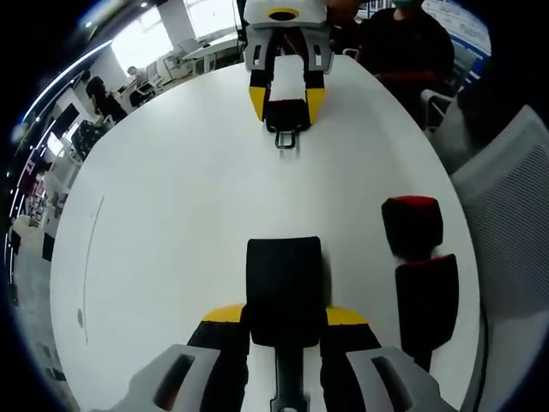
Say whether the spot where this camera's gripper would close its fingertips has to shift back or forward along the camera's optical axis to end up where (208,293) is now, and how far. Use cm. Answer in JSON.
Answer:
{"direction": "forward", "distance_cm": 2.2}

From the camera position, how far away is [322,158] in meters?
0.180

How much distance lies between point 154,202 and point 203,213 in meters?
0.085

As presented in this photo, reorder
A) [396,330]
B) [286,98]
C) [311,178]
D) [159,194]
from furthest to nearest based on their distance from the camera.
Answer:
[286,98] → [159,194] → [311,178] → [396,330]

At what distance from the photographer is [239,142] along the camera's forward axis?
0.206 m

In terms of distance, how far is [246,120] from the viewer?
0.225 meters

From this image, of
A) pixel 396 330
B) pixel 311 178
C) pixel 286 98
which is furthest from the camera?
pixel 286 98

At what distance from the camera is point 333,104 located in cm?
22.3

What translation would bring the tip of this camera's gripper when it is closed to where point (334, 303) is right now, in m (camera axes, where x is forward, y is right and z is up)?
(0.008, 0.036, -0.006)

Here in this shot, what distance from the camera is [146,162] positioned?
229 mm

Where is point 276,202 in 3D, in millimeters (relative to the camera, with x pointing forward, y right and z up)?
(164, -5, 14)

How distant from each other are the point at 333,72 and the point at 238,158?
304 mm

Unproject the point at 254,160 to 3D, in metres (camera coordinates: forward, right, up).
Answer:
(0.189, -0.031, 0.063)

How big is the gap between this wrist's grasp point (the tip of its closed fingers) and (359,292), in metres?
0.057

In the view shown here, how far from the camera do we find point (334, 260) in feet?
0.450

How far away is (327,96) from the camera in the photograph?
0.234 metres

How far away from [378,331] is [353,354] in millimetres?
85

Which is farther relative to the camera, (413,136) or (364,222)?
(413,136)

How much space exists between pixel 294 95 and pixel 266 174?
0.169m

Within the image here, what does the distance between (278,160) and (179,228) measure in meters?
0.126

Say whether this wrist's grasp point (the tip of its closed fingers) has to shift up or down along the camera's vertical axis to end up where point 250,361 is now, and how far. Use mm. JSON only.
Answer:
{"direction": "down", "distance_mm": 56}

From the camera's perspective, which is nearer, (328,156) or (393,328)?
(393,328)

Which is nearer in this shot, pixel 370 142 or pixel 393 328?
pixel 393 328

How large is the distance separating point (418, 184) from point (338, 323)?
6.58 inches

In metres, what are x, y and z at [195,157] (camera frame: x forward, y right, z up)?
(0.207, -0.113, 0.078)

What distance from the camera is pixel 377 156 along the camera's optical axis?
0.571ft

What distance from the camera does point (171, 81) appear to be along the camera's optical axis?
2.470m
